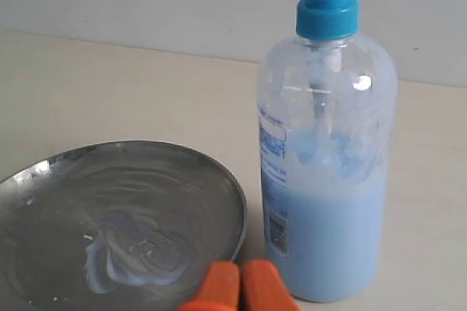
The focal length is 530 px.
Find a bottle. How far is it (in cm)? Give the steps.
Pixel: (326, 160)
Opposite edges: (257, 113), (396, 106)
Size in pixels = sqrt((396 - 257)^2 + (113 - 106)^2) = 139 px
Real size: about 8.6 cm
Distance from the camera = focal length * real size / size in pixels = 530 * 8.6 / 139 = 32.8 cm
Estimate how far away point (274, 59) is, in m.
0.328
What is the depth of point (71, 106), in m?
0.688
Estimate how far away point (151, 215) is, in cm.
48.9
